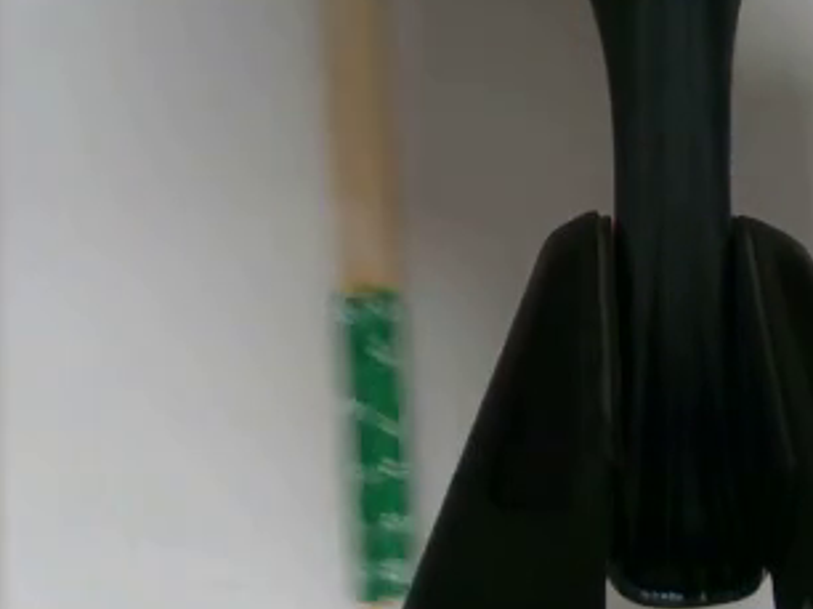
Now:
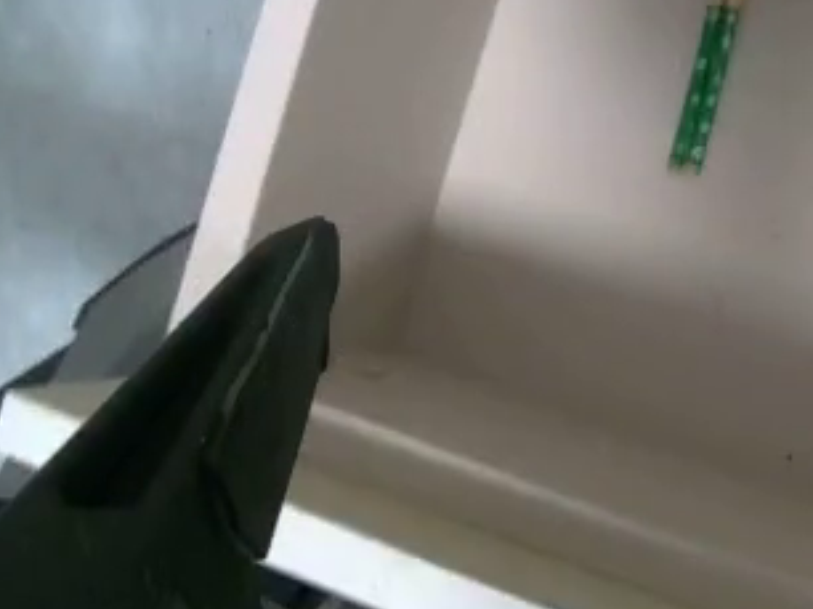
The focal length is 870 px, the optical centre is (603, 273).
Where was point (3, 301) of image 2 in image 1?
out of view
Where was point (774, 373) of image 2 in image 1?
out of view
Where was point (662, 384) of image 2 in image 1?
out of view
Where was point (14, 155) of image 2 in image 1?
out of view
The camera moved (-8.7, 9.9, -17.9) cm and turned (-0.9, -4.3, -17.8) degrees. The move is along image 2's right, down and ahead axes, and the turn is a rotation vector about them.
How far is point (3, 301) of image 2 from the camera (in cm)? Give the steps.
Same point in image 1: out of view, so can't triangulate
Estimated depth ≈ 93.0 cm
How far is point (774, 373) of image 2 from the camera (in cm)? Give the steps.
Same point in image 1: out of view, so can't triangulate
Estimated depth ≈ 38.2 cm
